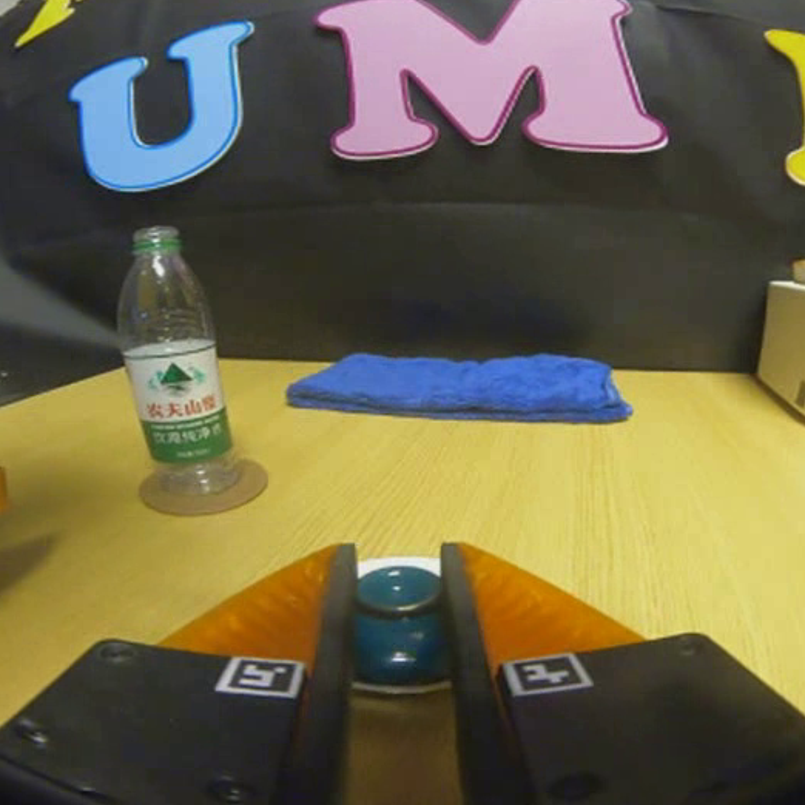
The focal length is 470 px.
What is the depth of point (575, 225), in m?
0.469
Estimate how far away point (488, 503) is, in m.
0.290
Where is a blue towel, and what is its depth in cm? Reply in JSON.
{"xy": [518, 389], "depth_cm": 46.3}
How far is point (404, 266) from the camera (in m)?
0.552
